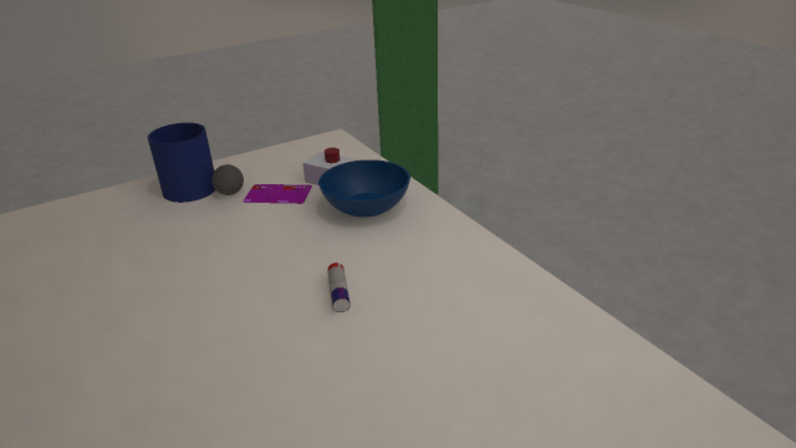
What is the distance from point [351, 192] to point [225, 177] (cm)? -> 17.1 cm.
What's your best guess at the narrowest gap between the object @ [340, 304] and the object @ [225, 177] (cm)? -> 24.0 cm.
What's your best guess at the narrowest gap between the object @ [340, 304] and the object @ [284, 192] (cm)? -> 17.9 cm.
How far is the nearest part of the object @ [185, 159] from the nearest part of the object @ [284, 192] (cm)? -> 5.1 cm.
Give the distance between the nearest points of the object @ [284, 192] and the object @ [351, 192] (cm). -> 4.2 cm.
